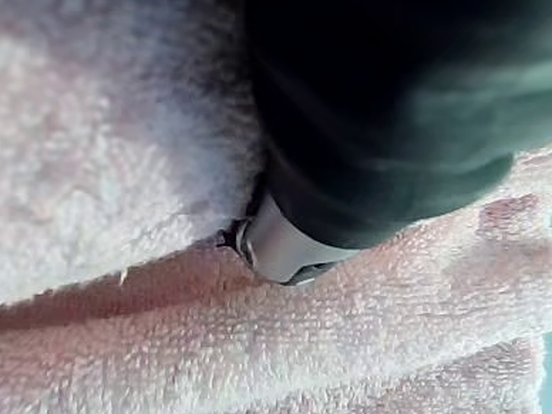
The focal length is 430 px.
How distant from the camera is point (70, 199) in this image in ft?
0.23

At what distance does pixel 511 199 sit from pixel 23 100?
120 millimetres

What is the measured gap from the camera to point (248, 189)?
0.273 ft

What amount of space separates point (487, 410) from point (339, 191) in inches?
3.72

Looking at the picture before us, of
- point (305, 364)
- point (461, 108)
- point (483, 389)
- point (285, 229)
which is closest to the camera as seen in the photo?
point (461, 108)

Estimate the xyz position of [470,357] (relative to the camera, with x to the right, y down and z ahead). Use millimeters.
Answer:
(51, 40, 124)

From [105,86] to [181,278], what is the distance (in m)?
0.04

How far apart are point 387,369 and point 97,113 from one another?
0.09 m

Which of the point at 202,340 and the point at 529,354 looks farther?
the point at 529,354

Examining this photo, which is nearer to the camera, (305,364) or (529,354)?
(305,364)

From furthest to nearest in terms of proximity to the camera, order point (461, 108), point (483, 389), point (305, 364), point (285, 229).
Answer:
1. point (483, 389)
2. point (305, 364)
3. point (285, 229)
4. point (461, 108)

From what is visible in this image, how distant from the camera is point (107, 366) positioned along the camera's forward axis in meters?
0.09

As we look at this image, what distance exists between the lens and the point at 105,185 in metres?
0.07

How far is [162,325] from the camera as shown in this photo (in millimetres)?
91

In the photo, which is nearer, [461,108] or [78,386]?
[461,108]

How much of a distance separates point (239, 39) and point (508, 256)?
97mm

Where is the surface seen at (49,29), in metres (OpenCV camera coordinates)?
(-0.033, -0.026, 0.059)

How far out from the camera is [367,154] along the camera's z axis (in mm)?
66

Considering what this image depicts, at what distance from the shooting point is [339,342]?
104 mm

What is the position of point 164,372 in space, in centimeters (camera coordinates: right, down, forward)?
(-2.4, 3.5, 9.0)

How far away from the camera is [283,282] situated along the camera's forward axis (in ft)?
0.30

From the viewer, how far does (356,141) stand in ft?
0.21
